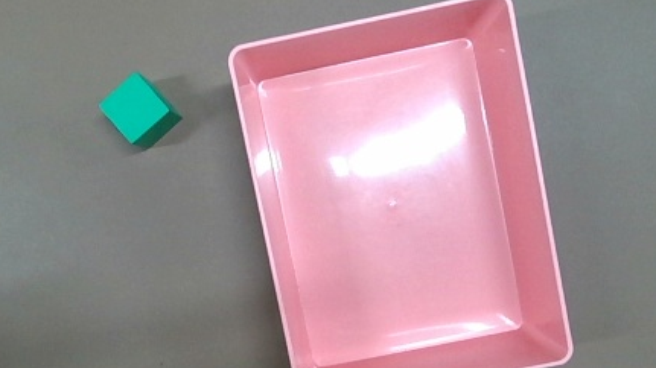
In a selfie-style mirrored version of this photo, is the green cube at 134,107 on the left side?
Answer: no
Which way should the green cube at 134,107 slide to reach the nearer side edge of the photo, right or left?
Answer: left
